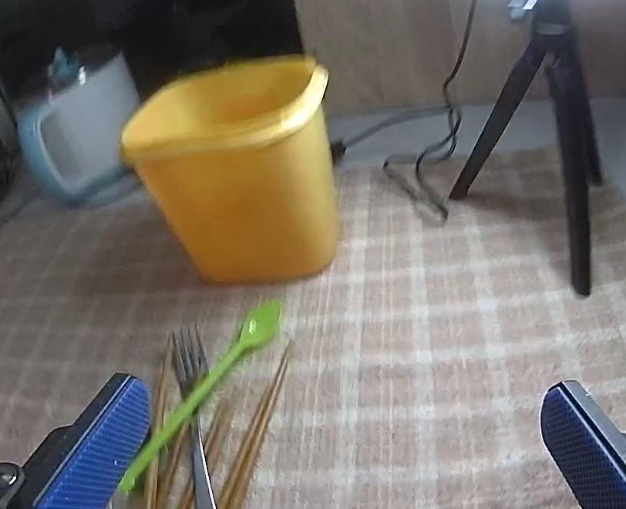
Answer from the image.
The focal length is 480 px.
[request] What's the distance from my viewpoint to the fork seen at (196, 444)?
(A) 194 mm
(B) 279 mm
[reply] (B) 279 mm
[request] How far does the camera sit from the green spoon seen at (215, 382)?
(A) 444 mm
(B) 311 mm
[reply] (B) 311 mm
[request] How much more remote from the camera is the spot at (215, 67) than the spot at (286, 282)?
(A) 56 mm
(B) 113 mm
[reply] (B) 113 mm
